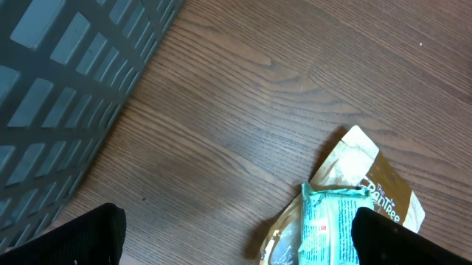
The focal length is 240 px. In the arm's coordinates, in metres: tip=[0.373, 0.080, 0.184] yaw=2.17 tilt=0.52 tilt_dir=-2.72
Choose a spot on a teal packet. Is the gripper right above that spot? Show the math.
Teal packet: at (330, 206)
Going straight down, the gripper lands at: (220, 169)
Offset right in the picture ≈ 0.114 m
Offset up in the picture ≈ -0.034 m
Picture right, in the arm's axes = (cos(yaw), sin(yaw)) = (cos(2.17), sin(2.17)) = (-0.564, 0.826)
Picture up, in the arm's axes = (-sin(yaw), cos(yaw)) = (-0.826, -0.564)
Move = offset right · picture right + offset up · picture up = 0.114 · (-0.564, 0.826) + (-0.034) · (-0.826, -0.564) = (-0.036, 0.113) m
Target = tip + move = (0.373, 0.080) + (-0.036, 0.113) = (0.337, 0.193) m
Distance to move = √((-0.036)² + 0.113²) = 0.119 m
Lined up (within 0.02 m)? 0.119 ≥ 0.02, so no
